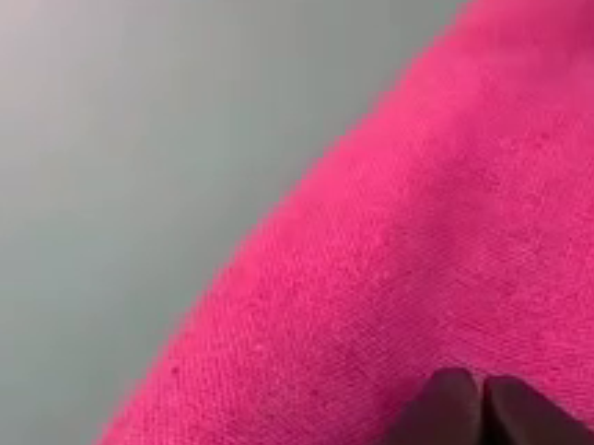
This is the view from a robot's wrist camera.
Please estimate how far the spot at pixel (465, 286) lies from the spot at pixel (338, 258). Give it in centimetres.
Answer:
The distance from the spot at pixel (465, 286) to the spot at pixel (338, 258) is 1.8 cm.
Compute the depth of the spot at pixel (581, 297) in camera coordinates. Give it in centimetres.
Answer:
The z-distance from the camera to the spot at pixel (581, 297) is 12.1 cm.
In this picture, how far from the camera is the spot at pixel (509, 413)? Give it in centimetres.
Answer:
From the lens, the spot at pixel (509, 413) is about 9.1 cm away.
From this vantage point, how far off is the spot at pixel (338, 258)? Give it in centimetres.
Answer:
From the viewpoint of this photo, the spot at pixel (338, 258) is 12.1 cm away.
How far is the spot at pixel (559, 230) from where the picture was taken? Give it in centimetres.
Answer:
The distance from the camera to the spot at pixel (559, 230) is 12.7 cm.
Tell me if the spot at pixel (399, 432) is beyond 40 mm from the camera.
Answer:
Yes
